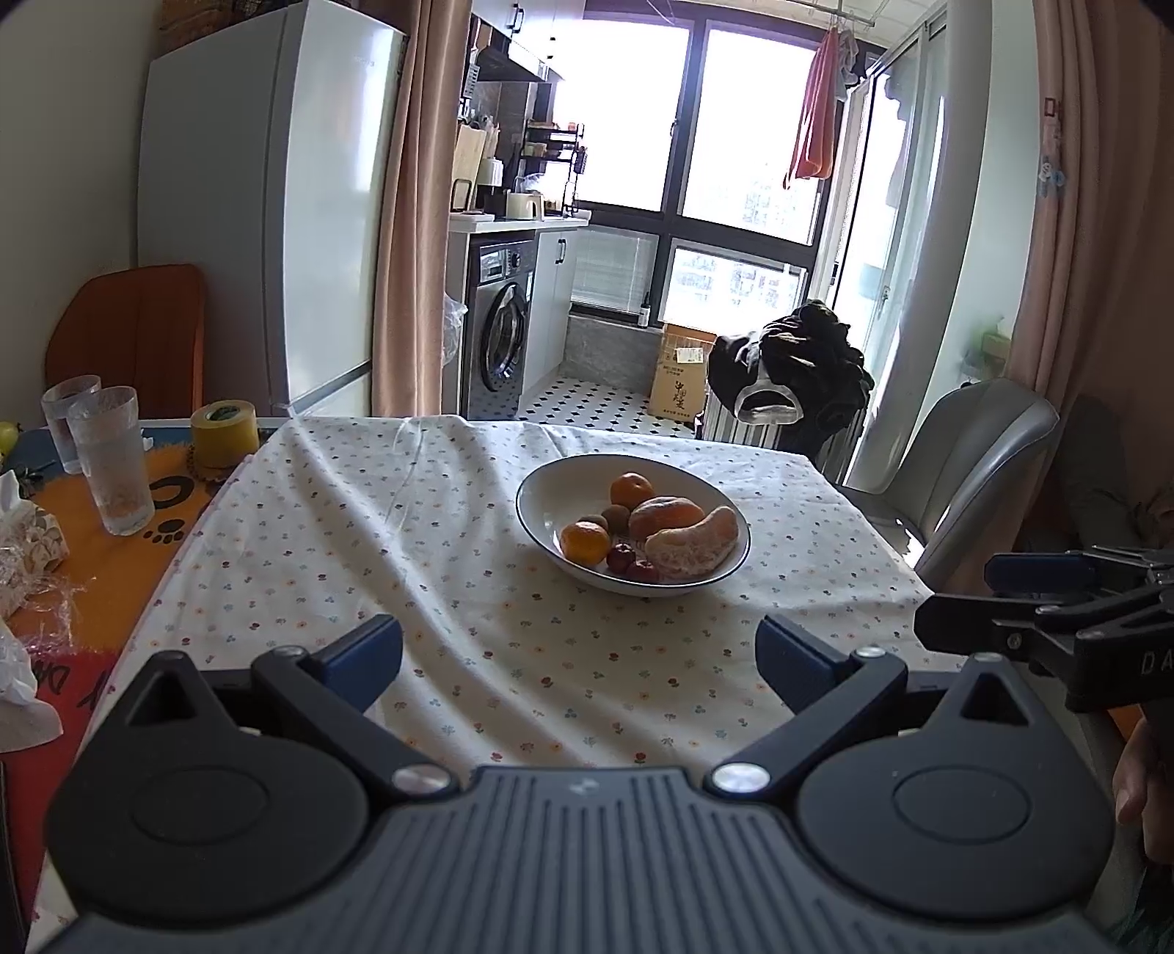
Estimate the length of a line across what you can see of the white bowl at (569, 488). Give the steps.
Real size ~ 20.4 cm
Opposite edges: (516, 501), (748, 550)
Size in pixels = sqrt((748 - 516)**2 + (550 - 501)**2) = 237 px
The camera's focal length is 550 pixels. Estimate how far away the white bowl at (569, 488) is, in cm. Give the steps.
Depth = focal length * real size / size in pixels = 550 * 20.4 / 237 = 47.3 cm
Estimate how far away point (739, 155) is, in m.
2.369
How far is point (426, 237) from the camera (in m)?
1.242
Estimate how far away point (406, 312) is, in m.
1.278
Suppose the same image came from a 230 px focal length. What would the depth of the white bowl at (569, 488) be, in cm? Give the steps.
Depth = focal length * real size / size in pixels = 230 * 20.4 / 237 = 19.8 cm
